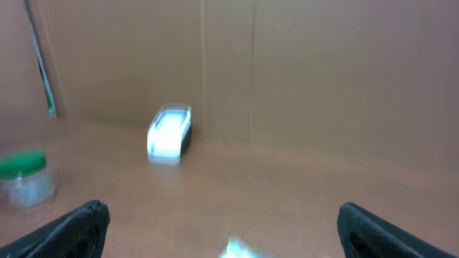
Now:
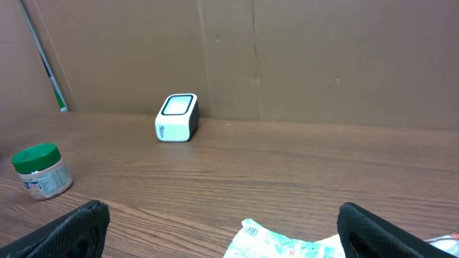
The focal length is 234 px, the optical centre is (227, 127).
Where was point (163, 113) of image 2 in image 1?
[155, 129]
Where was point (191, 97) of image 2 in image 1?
[184, 114]
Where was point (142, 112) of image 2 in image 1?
[132, 123]
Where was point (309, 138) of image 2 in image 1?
[296, 168]
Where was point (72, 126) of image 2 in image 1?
[60, 132]
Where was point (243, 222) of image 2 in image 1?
[227, 249]
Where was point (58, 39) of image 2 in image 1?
[58, 44]
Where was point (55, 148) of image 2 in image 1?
[41, 156]
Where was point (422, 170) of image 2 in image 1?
[401, 210]
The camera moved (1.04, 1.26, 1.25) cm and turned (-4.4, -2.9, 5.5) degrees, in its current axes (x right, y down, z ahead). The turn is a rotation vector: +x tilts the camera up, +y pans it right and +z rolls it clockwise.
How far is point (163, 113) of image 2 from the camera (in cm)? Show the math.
Match in image 1: (155, 129)
Lens distortion: small
Without the rotation = (155, 129) rotated by (4.4, 2.9, -5.5) degrees = (167, 117)
Shift in x = 167 - 163 = 4 px, too small to triangulate
Estimated depth ~ 58.9 cm
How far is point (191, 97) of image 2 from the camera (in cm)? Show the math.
Match in image 1: (184, 114)
Lens distortion: small
Without the rotation = (184, 114) rotated by (4.4, 2.9, -5.5) degrees = (194, 100)
Shift in x = 194 - 191 = 3 px, too small to triangulate
Estimated depth ~ 62.0 cm
